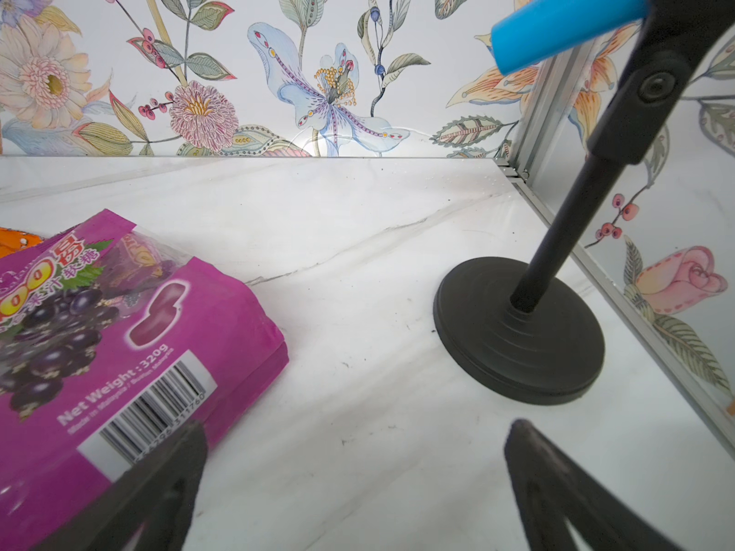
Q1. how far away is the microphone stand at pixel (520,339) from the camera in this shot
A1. Roughly 0.222 m.

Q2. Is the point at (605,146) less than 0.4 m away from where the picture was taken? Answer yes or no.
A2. Yes

